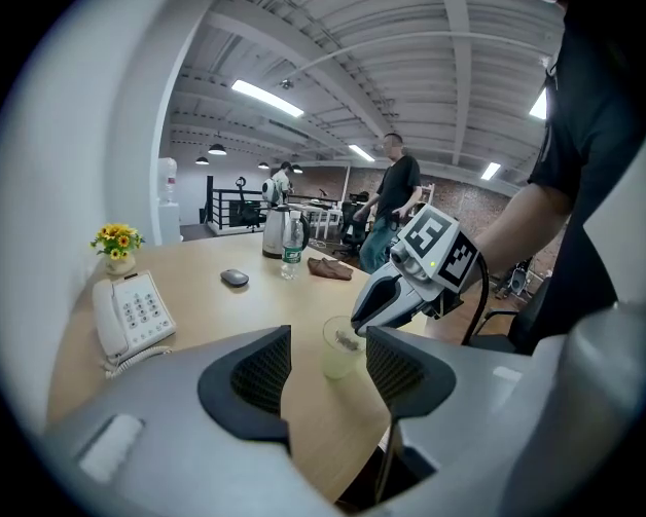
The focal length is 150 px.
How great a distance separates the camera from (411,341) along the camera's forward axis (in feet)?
0.21

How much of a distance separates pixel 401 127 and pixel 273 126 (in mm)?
3184

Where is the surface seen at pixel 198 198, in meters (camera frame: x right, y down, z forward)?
(-4.220, -1.996, 4.225)

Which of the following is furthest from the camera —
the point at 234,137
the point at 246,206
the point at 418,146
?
the point at 234,137

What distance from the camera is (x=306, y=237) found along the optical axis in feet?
2.19

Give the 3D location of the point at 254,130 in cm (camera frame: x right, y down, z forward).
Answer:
(-201.8, -376.1, 354.6)

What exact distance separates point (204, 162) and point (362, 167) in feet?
17.57

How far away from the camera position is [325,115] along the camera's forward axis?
2.79 metres

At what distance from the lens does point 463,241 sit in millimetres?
128

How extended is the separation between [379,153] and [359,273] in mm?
5159

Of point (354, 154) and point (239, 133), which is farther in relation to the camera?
point (354, 154)

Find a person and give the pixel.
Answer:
(396, 190)

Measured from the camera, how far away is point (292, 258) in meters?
0.49

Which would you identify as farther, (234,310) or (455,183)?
(455,183)

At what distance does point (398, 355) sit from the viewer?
62 mm

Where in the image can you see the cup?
(342,346)

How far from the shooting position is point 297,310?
38.9 cm

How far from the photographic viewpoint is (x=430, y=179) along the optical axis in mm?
3644

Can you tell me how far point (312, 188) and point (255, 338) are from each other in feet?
19.55
